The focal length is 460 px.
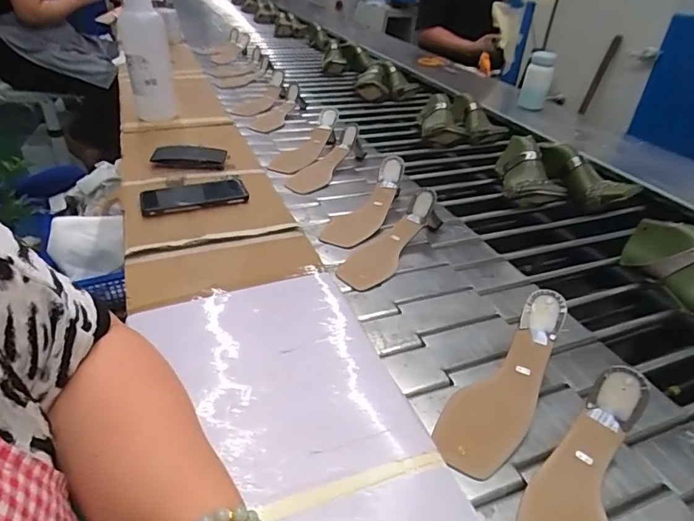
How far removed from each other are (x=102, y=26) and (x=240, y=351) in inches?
84.01

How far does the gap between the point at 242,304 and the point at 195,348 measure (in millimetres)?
78

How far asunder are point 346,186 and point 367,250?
0.252m

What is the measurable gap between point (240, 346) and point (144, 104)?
76.2 centimetres

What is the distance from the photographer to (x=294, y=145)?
109.2cm

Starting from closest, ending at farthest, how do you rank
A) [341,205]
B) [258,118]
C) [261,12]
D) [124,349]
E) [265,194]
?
[124,349] → [265,194] → [341,205] → [258,118] → [261,12]

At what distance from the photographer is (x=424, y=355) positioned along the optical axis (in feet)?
1.851

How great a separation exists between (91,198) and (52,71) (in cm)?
116.1

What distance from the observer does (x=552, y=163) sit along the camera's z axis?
0.954m

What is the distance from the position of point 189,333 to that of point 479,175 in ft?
2.522

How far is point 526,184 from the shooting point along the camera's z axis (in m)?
0.918

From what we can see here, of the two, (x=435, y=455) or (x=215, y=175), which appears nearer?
(x=435, y=455)

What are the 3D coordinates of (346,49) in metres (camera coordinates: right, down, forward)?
(-0.004, -0.816, 1.775)

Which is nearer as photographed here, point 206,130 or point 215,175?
point 215,175

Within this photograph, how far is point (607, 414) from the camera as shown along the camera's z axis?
0.451 meters

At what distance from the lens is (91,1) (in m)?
1.993

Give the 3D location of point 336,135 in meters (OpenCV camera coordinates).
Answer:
(-0.027, -0.312, 1.146)

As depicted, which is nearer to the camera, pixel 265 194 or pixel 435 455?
pixel 435 455

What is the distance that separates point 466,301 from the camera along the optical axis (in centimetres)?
64.8

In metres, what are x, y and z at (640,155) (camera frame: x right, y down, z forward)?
(0.766, -0.275, 1.196)

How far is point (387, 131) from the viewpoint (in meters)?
1.289

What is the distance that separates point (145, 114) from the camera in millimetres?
1025

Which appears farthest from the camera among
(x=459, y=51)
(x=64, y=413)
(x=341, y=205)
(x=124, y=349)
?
(x=459, y=51)
